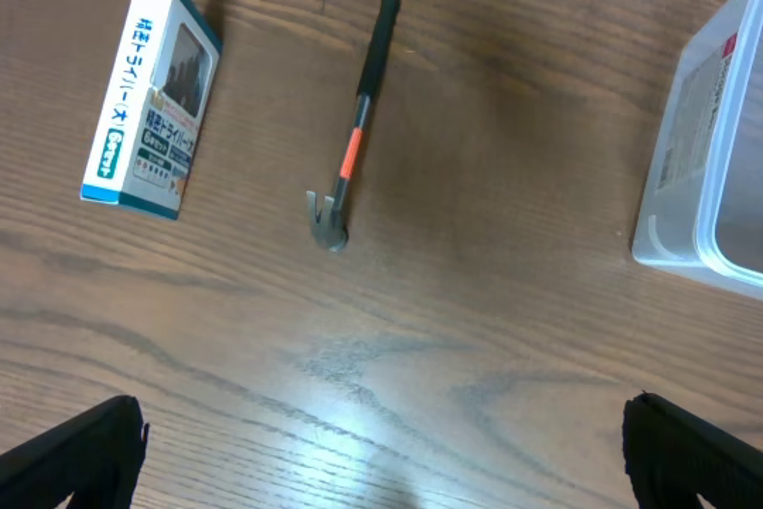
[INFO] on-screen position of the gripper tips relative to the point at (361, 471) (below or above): above
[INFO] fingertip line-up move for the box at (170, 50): left 13.1 cm, then up 6.3 cm
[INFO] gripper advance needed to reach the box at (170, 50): 21.7 cm
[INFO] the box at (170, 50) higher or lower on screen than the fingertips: higher
